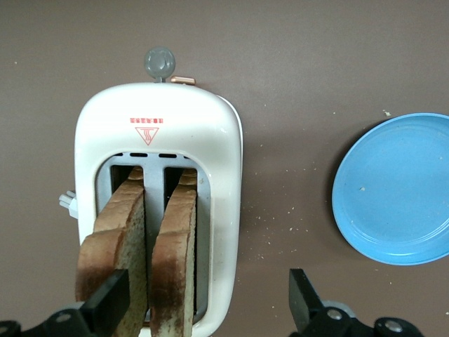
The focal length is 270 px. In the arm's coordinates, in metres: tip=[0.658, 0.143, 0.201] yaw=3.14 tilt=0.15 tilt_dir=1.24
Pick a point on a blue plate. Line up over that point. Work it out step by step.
Blue plate: pixel (396, 189)
Spot straight below the gripper: (216, 238)
Error right in the picture ≈ 0.223 m
Error up in the picture ≈ -0.012 m, after correcting for the viewing angle (in raw pixels, the point is above the landing spot)
Picture right, in the arm's axes = (cos(yaw), sin(yaw)) = (cos(3.14), sin(3.14)) = (-1.000, 0.002)
Picture up, in the arm's axes = (-sin(yaw), cos(yaw)) = (-0.002, -1.000)
Move = error right · picture right + error up · picture up = 0.223 · (-1.000, 0.002) + (-0.012) · (-0.002, -1.000) = (-0.223, 0.012) m
Goal = tip + move = (0.658, 0.143) + (-0.223, 0.012) = (0.435, 0.155) m
Distance to move = √((-0.223)² + 0.012²) = 0.223 m
Lined up before moving (within 0.02 m)? 0.223 ≥ 0.02, so no
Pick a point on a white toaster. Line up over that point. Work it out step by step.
White toaster: pixel (224, 175)
Spot straight below the gripper: (216, 238)
Error right in the picture ≈ 0.007 m
Error up in the picture ≈ 0.049 m
Picture right, in the arm's axes = (cos(yaw), sin(yaw)) = (cos(3.14), sin(3.14)) = (-1.000, 0.002)
Picture up, in the arm's axes = (-sin(yaw), cos(yaw)) = (-0.002, -1.000)
Move = error right · picture right + error up · picture up = 0.007 · (-1.000, 0.002) + 0.049 · (-0.002, -1.000) = (-0.007, -0.049) m
Goal = tip + move = (0.658, 0.143) + (-0.007, -0.049) = (0.651, 0.094) m
Distance to move = √((-0.007)² + (-0.049)²) = 0.049 m
Lined up before moving (within 0.02 m)? 0.049 ≥ 0.02, so no
